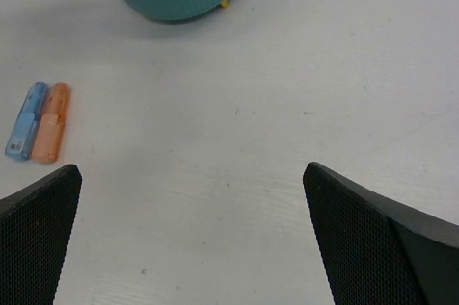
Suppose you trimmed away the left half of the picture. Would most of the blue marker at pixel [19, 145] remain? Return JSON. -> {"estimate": "no"}
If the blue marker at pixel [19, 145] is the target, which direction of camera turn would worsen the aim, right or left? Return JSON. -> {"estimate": "right"}
